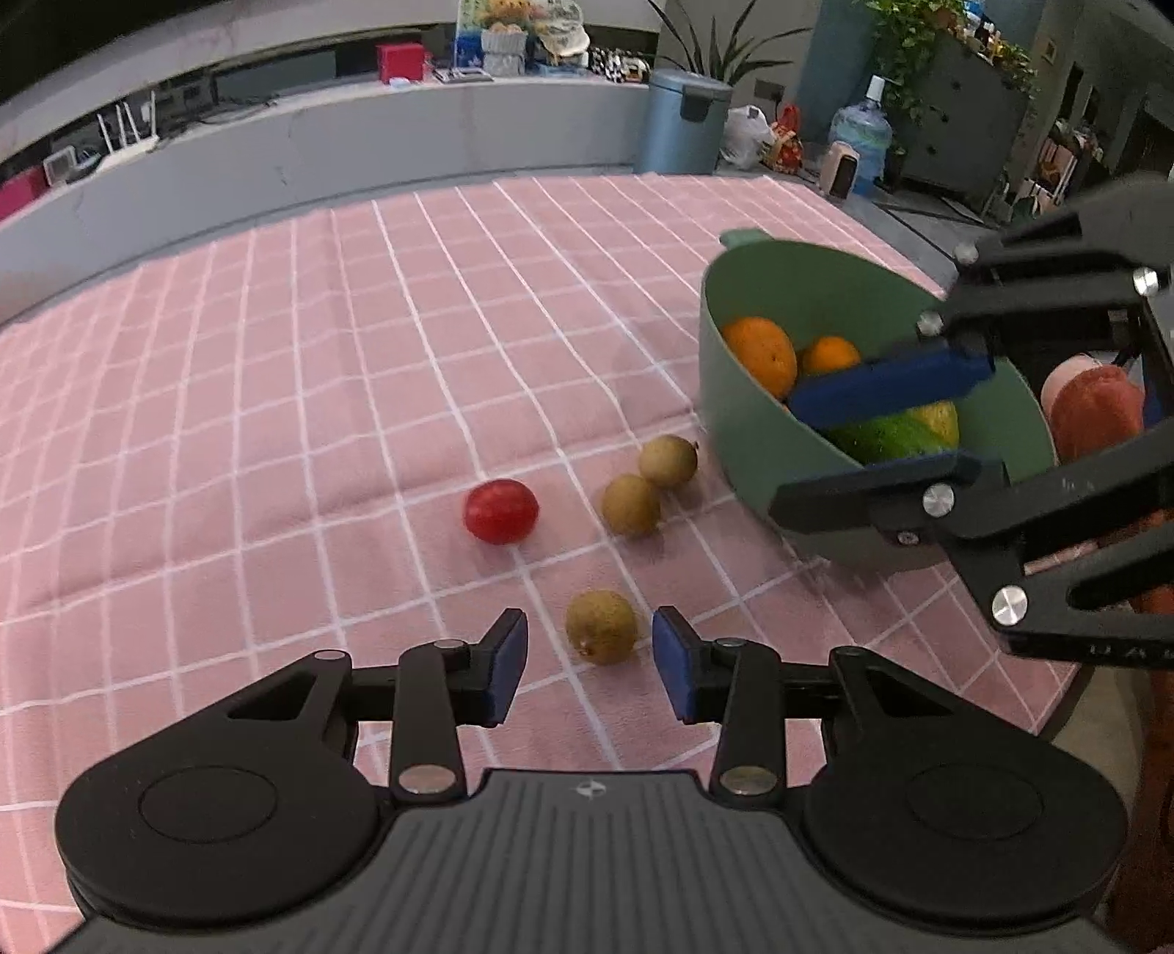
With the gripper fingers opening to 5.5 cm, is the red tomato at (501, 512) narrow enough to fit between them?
yes
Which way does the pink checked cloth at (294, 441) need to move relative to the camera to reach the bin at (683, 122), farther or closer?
farther
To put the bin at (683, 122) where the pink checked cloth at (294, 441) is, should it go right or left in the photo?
left
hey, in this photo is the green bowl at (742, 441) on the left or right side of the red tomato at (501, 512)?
right
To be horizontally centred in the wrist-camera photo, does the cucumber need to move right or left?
left
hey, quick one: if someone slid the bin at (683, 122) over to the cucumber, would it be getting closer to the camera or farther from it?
closer
